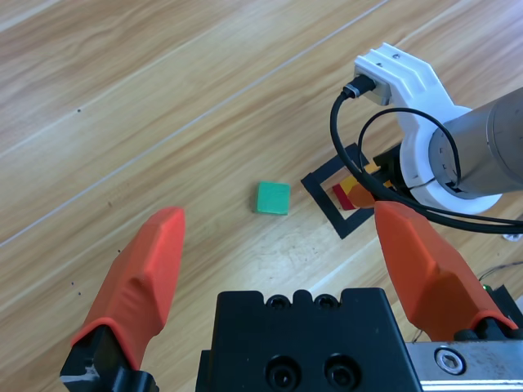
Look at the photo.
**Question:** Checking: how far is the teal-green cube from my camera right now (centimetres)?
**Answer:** Approximately 40.9 cm

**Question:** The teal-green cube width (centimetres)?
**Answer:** Approximately 4.2 cm

